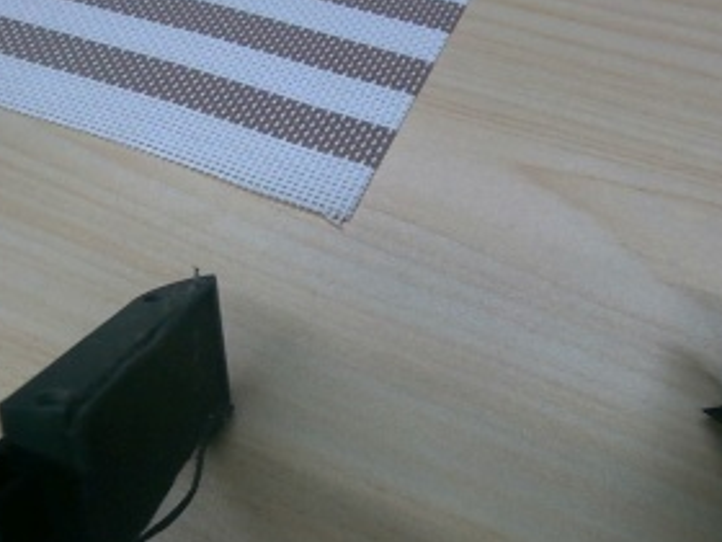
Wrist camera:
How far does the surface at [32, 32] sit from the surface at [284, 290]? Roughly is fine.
0.10 metres.
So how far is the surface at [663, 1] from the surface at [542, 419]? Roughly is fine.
0.12 metres.
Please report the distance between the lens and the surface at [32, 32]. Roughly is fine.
0.15 metres.
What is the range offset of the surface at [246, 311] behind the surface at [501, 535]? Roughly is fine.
0.02 metres.
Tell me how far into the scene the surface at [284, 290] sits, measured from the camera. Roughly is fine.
0.11 metres.
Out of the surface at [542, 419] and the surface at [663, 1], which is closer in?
The surface at [542, 419].
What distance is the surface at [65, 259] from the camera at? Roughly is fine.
0.12 metres.
